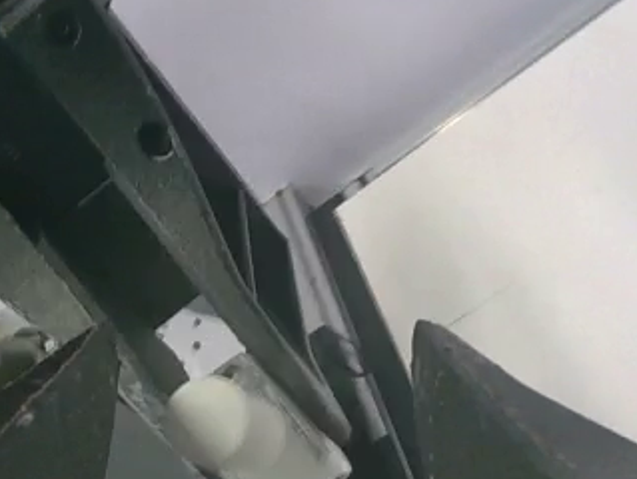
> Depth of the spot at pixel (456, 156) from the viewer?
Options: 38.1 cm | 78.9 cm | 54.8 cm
78.9 cm
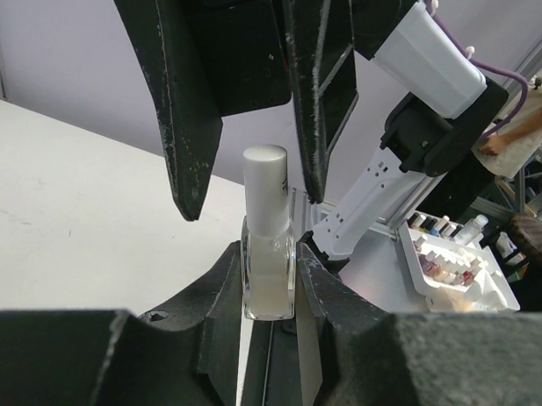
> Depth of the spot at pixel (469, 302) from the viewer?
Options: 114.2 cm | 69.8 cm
69.8 cm
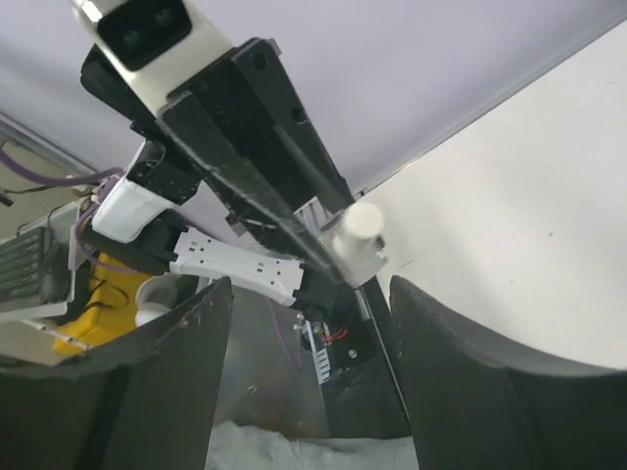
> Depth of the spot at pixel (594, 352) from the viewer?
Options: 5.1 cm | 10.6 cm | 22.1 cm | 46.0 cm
46.0 cm
